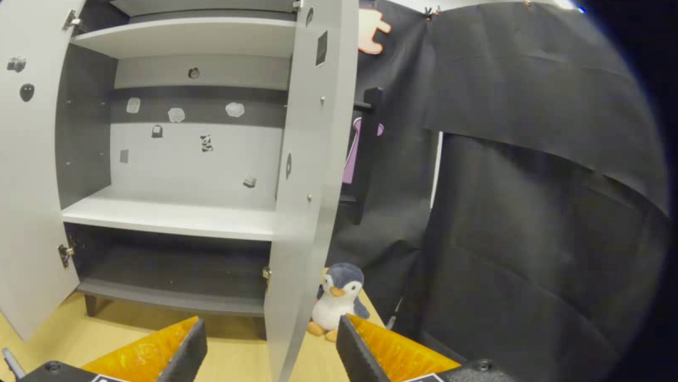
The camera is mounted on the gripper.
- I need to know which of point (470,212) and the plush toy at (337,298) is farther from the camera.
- Point (470,212)
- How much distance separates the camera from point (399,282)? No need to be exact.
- 126 cm
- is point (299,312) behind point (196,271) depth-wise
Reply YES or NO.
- NO
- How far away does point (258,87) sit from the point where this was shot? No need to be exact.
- 64 cm
